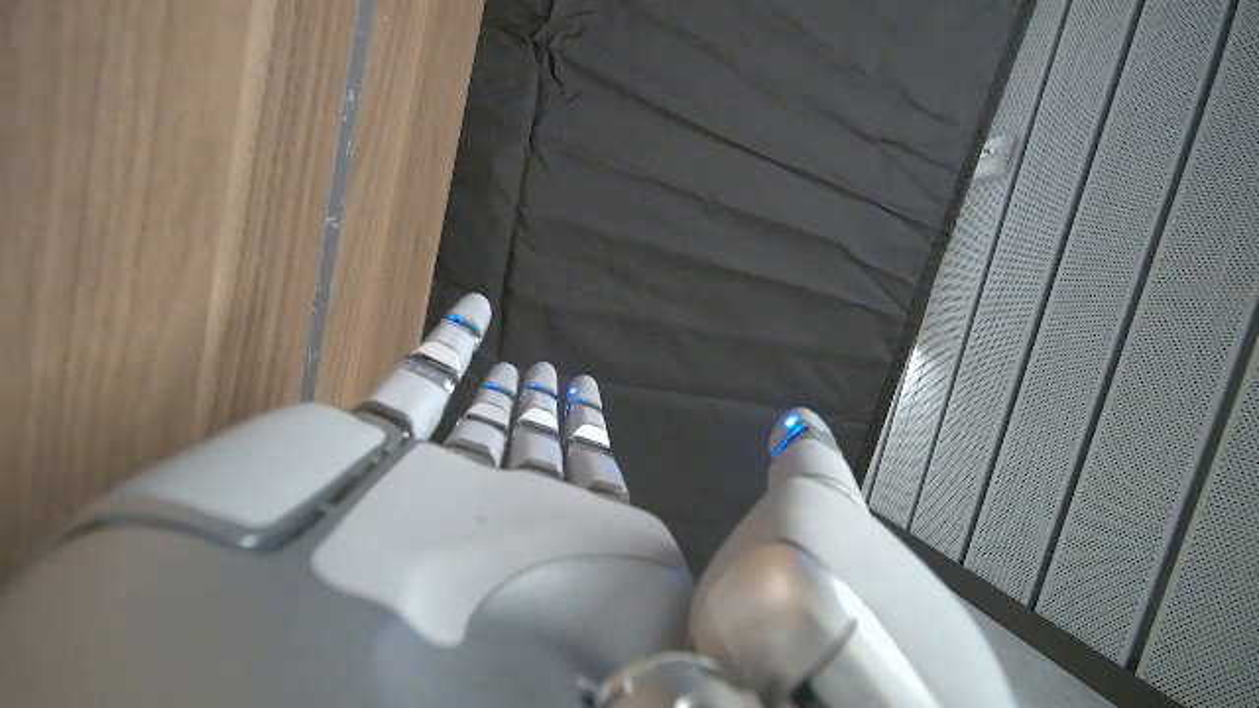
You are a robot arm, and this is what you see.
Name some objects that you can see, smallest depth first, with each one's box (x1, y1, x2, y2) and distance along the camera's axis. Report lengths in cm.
wooden panel: [317, 0, 482, 405]; 32.3 cm
black fabric sheet: [429, 0, 1021, 572]; 70.0 cm
perforated metal panel: [966, 0, 1229, 604]; 121.4 cm
perforated metal panel: [911, 0, 1139, 559]; 129.3 cm
perforated metal panel: [869, 0, 1066, 527]; 160.0 cm

